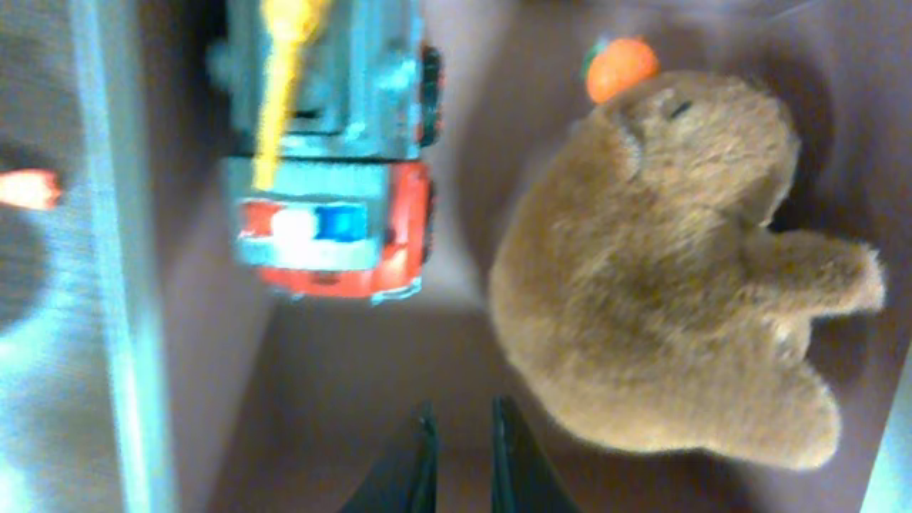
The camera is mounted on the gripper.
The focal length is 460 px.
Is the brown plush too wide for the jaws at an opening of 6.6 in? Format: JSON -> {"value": false}
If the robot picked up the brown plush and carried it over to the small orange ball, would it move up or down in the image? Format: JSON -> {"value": "up"}
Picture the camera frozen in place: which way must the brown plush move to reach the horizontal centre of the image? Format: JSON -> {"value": "left"}
